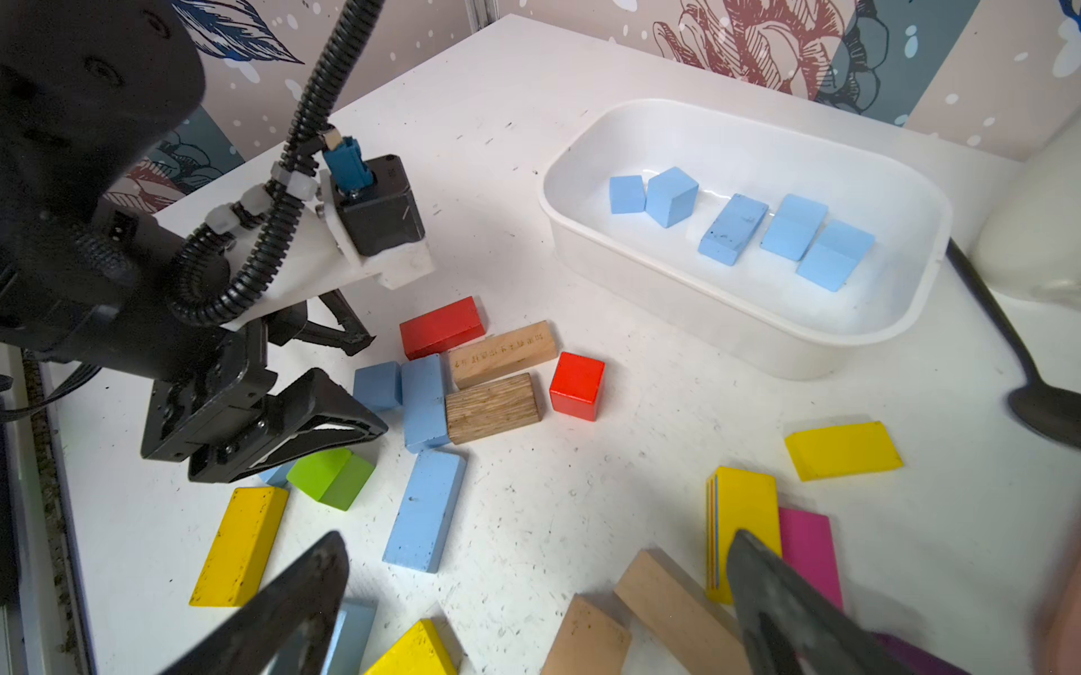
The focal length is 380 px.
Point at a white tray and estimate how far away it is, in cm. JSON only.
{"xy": [674, 293], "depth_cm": 24.4}
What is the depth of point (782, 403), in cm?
24.3
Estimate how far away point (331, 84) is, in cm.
12.6
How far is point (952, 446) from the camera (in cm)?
21.9
